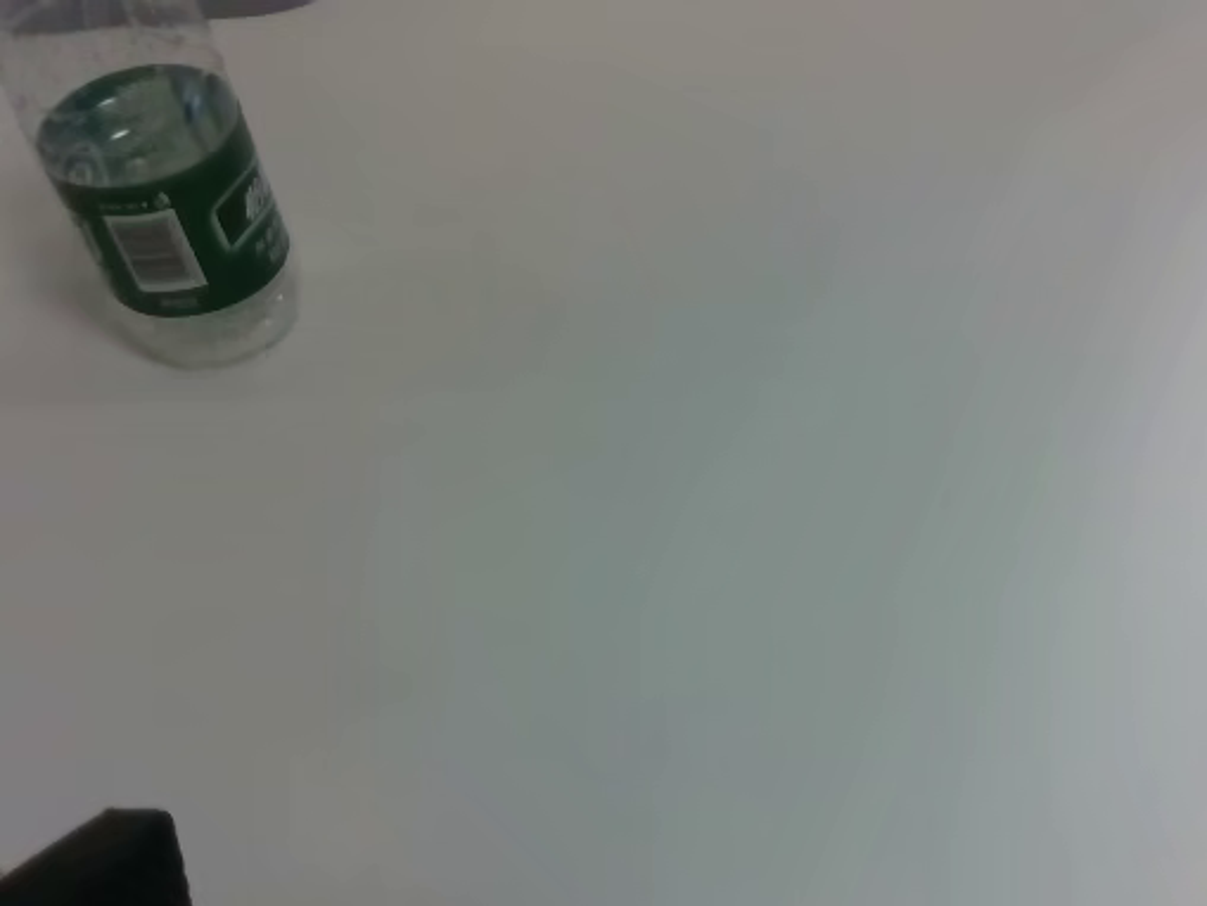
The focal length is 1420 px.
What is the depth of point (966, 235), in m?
0.479
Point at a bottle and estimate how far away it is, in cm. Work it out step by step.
Pixel: (124, 100)
Edges: (64, 203), (248, 129)
Size in pixels = sqrt((248 - 64)**2 + (203 - 129)**2) = 198 px
Actual size ~ 5.5 cm
Depth = focal length * actual size / size in pixels = 1420 * 5.5 / 198 = 39.4 cm
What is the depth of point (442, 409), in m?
0.437
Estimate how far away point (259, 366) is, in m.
0.450
